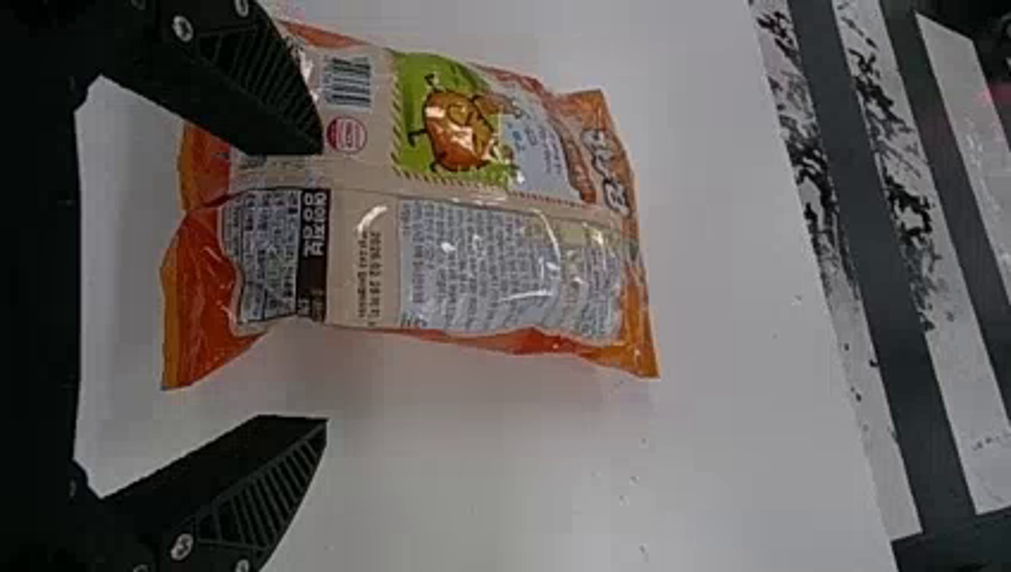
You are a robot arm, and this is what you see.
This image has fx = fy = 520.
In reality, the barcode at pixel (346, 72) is 0.7 inches wide.
